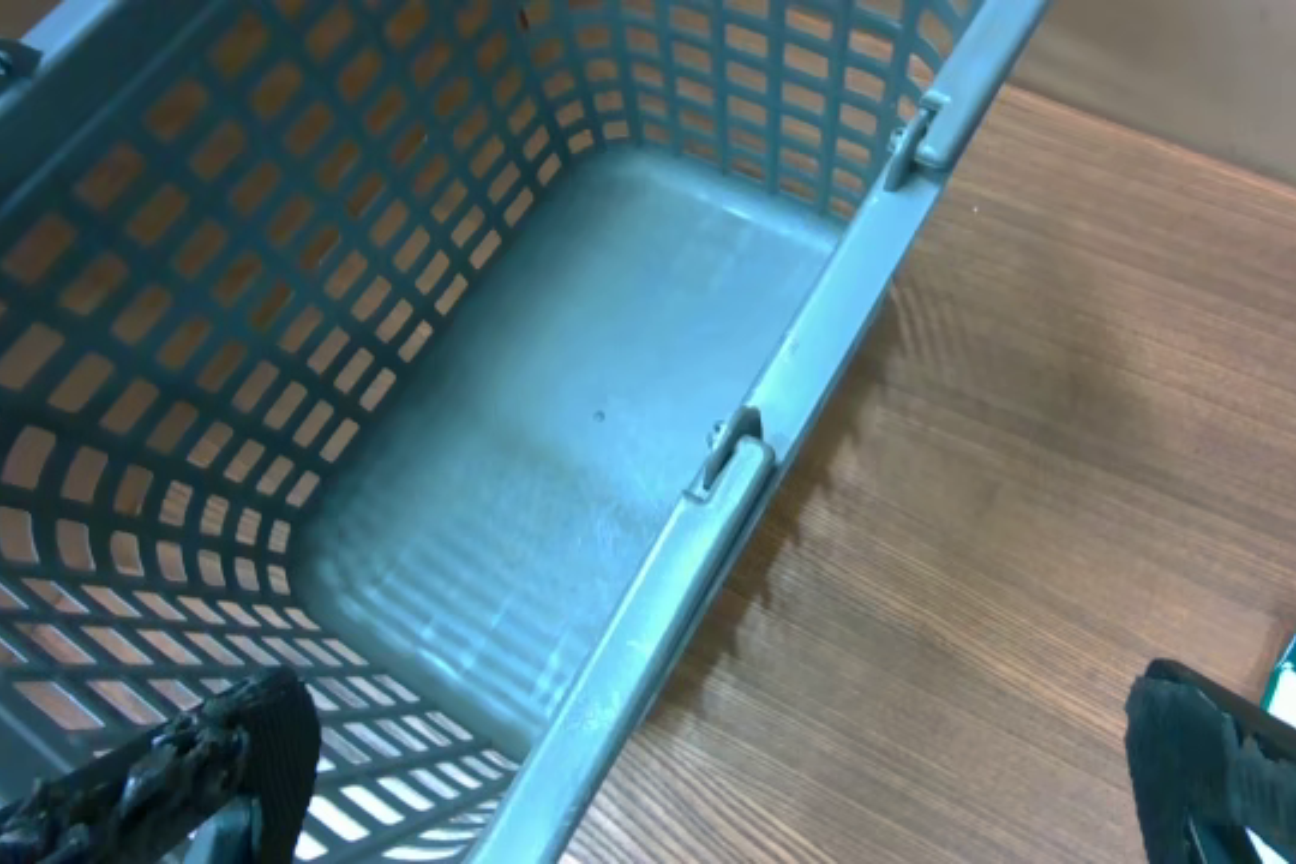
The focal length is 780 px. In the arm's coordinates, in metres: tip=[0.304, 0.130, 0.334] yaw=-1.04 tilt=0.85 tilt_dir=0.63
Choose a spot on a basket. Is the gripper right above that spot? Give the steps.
Basket: at (426, 265)
Spot straight below the gripper: (787, 744)
Gap right in the picture ≈ -0.201 m
Gap up in the picture ≈ 0.252 m
Picture right, in the arm's axes = (cos(yaw), sin(yaw)) = (cos(-1.04), sin(-1.04)) = (0.506, -0.862)
Picture up, in the arm's axes = (-sin(yaw), cos(yaw)) = (0.862, 0.506)
Move = gap right · picture right + gap up · picture up = -0.201 · (0.506, -0.862) + 0.252 · (0.862, 0.506) = (0.116, 0.301) m
Target = tip + move = (0.304, 0.130) + (0.116, 0.301) = (0.420, 0.431) m
Distance to move = √(0.116² + 0.301²) = 0.323 m
Lined up (within 0.02 m)? 0.323 ≥ 0.02, so no
